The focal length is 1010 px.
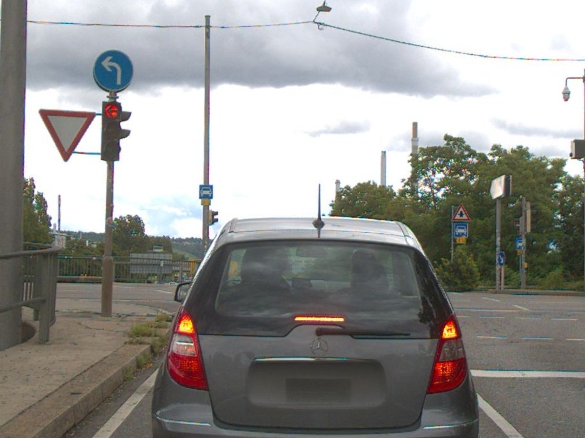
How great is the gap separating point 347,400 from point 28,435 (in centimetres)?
247

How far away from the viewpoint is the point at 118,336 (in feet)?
41.7

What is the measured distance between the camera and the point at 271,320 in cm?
503

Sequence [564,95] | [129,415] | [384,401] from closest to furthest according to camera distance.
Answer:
[384,401] → [129,415] → [564,95]

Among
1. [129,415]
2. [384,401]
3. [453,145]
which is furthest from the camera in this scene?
[453,145]

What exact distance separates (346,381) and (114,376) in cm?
452

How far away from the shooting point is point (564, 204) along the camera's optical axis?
177ft

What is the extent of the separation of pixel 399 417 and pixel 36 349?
274 inches

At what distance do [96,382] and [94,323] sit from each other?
5.72 m

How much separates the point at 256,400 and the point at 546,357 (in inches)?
326

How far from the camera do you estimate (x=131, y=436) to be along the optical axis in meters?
7.31

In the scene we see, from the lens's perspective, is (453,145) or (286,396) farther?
(453,145)

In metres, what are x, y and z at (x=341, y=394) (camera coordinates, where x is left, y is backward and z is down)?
(-0.24, -5.02, 0.84)

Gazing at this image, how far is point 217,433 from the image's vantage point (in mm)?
5011

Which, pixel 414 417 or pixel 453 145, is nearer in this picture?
pixel 414 417

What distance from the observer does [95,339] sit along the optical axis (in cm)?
1230

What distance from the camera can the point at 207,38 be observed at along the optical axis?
46.8 meters

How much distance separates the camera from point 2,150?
1156 cm

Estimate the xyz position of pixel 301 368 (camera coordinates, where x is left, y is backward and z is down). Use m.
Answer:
(-0.04, -4.85, 0.69)

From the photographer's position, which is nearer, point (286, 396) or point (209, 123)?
point (286, 396)

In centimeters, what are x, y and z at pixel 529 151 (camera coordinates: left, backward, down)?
(-1448, -6095, -393)

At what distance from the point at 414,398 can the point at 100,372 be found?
4.96m

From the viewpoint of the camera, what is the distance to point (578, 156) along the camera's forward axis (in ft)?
95.3
